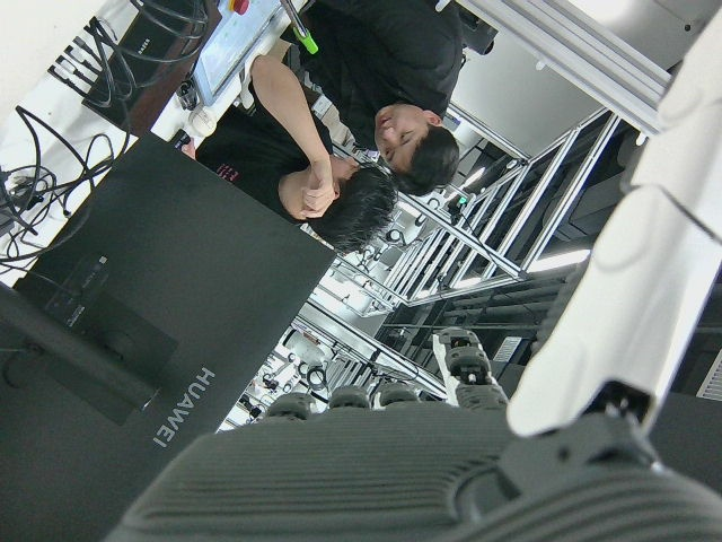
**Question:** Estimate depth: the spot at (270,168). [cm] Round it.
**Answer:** 136 centimetres.

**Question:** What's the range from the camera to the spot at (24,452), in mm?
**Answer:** 632 millimetres.

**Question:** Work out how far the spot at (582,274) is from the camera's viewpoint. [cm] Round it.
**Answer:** 9 centimetres.

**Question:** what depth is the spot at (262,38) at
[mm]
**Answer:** 1078 millimetres.

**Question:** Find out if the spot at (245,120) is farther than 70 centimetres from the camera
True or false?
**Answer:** True.

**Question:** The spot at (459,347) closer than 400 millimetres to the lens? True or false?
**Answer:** True.

